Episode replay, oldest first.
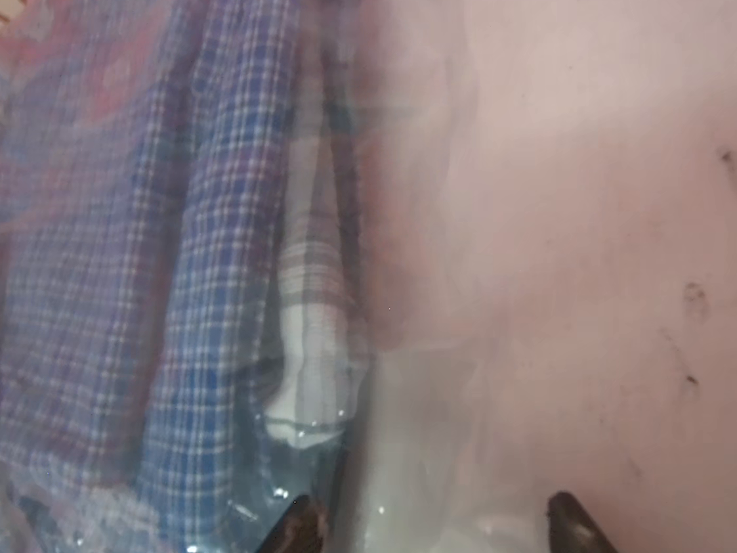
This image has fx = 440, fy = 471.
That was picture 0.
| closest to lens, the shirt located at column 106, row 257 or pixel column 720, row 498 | pixel column 720, row 498 |
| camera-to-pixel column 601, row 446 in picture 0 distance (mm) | 93 |
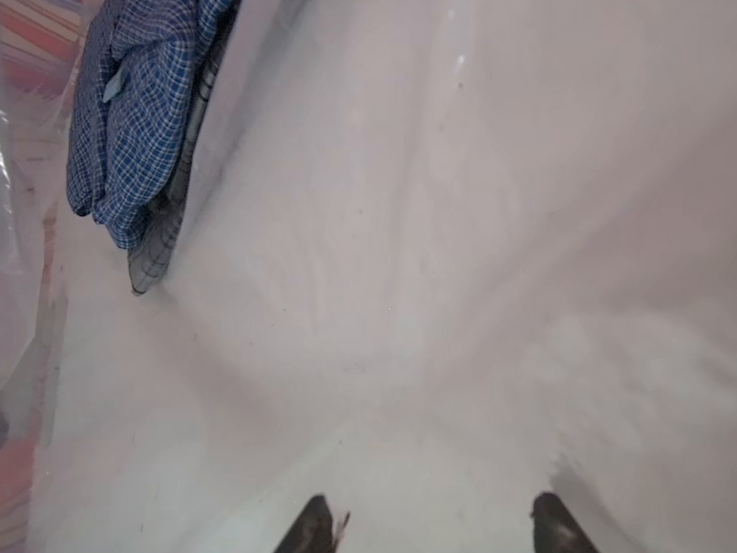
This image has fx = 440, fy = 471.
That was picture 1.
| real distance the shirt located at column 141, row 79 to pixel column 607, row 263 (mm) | 335 |
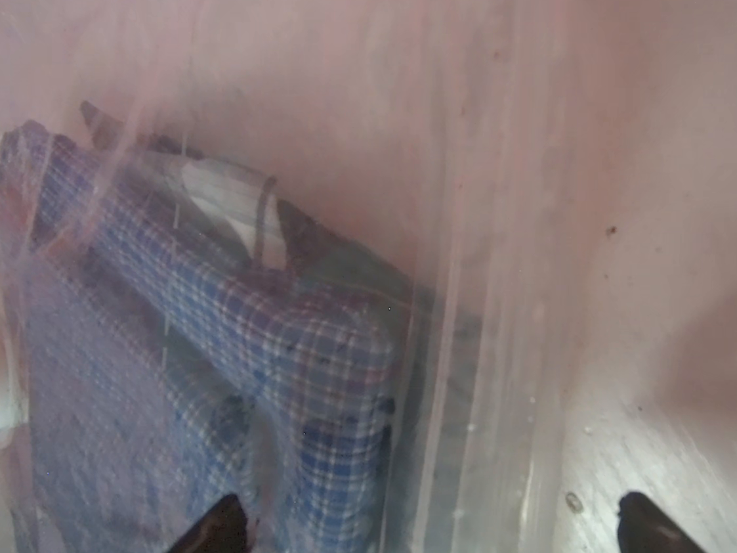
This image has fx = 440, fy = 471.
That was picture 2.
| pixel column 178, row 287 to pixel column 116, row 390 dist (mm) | 56 |
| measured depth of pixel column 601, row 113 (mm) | 98 |
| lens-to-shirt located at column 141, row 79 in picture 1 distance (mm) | 336 |
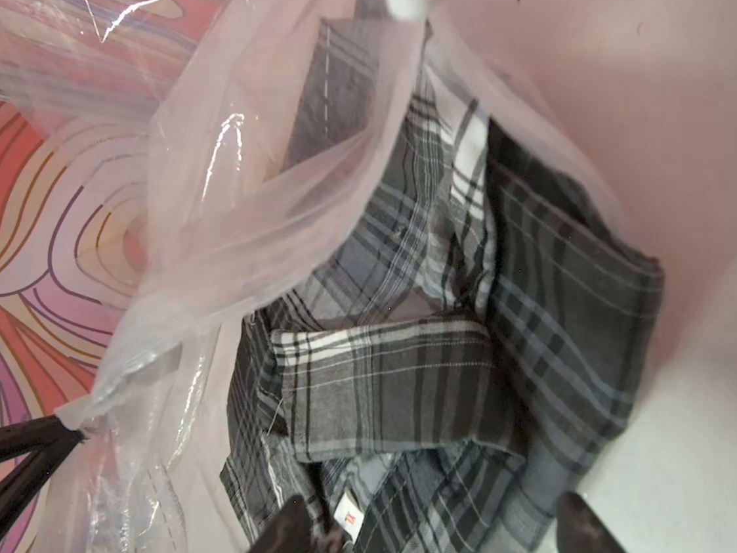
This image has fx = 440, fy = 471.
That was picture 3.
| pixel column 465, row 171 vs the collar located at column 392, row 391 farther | collar located at column 392, row 391 |
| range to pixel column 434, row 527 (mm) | 152 |
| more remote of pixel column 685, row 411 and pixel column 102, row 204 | pixel column 102, row 204 |
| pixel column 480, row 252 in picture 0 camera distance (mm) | 120 |
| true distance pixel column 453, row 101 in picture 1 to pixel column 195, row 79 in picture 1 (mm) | 204 |
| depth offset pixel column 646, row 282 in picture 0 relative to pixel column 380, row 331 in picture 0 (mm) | -42 |
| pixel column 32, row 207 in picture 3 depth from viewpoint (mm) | 675 |
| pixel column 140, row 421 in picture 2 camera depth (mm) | 164 |
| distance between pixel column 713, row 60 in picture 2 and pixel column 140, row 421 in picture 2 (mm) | 192 |
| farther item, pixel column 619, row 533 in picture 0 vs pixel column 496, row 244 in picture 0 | pixel column 496, row 244 in picture 0 |
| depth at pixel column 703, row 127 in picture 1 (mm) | 109 |
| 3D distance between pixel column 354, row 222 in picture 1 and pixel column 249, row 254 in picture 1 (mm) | 98 |
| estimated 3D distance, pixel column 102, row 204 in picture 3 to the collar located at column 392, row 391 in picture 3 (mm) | 703 |
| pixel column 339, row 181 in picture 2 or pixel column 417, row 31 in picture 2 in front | pixel column 417, row 31 in picture 2 |
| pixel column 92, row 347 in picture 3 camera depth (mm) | 703 |
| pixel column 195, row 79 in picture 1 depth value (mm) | 307 |
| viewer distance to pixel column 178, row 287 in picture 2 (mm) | 141 |
